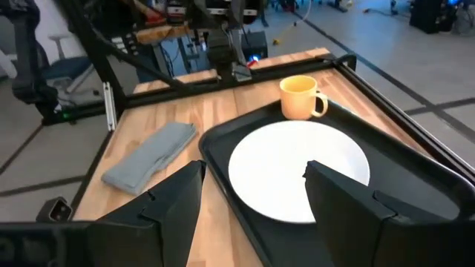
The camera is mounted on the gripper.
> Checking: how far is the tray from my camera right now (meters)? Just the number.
0.367
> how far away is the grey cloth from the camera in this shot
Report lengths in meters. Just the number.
0.569
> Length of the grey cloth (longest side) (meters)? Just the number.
0.234
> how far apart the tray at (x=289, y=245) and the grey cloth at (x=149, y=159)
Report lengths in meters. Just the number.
0.366
